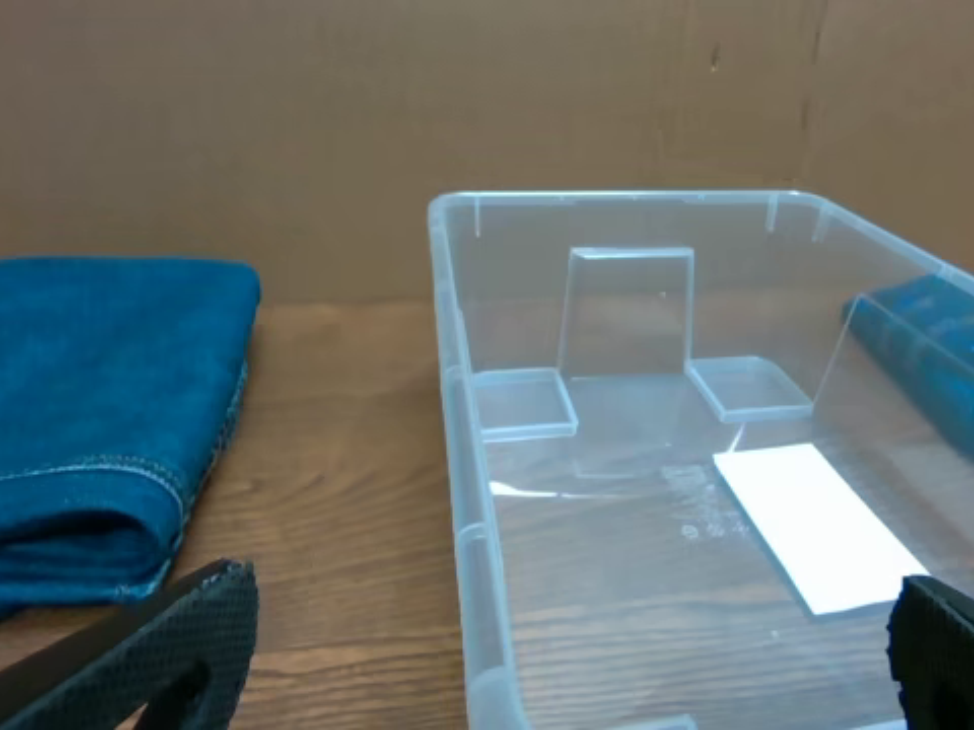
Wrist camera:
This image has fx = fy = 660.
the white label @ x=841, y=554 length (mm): 118
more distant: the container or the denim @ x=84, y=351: container
